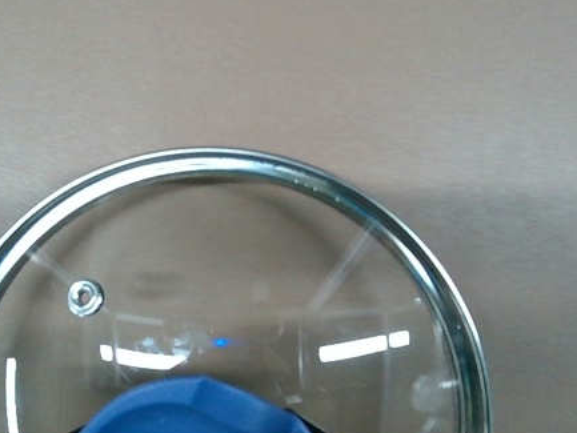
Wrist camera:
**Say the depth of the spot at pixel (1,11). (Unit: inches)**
6.9 in from the camera.

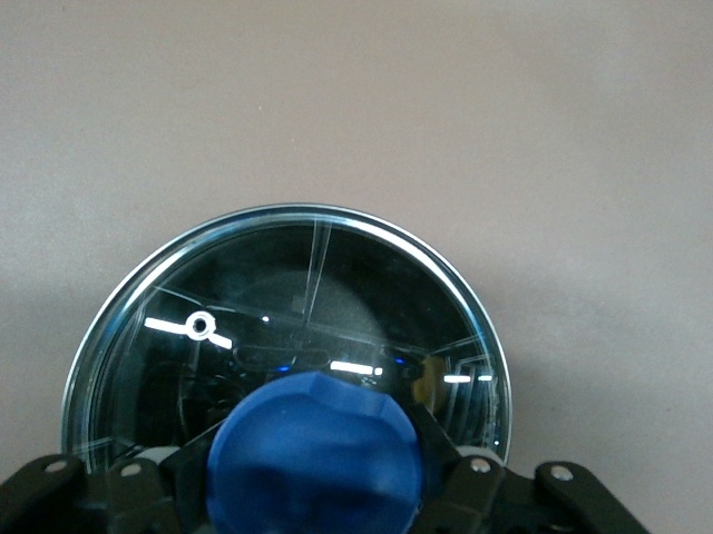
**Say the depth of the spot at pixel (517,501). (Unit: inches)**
3.9 in from the camera.

